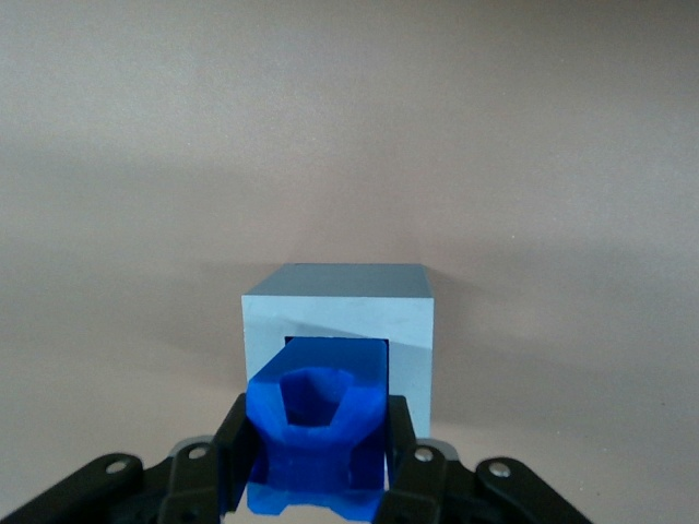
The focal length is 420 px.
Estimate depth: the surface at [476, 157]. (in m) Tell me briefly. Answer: The depth of the surface at [476, 157] is 0.252 m.
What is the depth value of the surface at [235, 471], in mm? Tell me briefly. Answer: In camera coordinates, the surface at [235, 471] has a depth of 116 mm.
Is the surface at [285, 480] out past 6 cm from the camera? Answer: Yep
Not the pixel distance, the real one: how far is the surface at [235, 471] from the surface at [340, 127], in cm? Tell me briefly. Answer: Measured point to point, the surface at [235, 471] and the surface at [340, 127] are 19.9 cm apart.
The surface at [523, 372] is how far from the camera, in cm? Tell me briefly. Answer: The surface at [523, 372] sits 27.6 cm from the camera.
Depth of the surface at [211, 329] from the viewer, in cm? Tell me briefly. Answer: The surface at [211, 329] sits 28.8 cm from the camera.
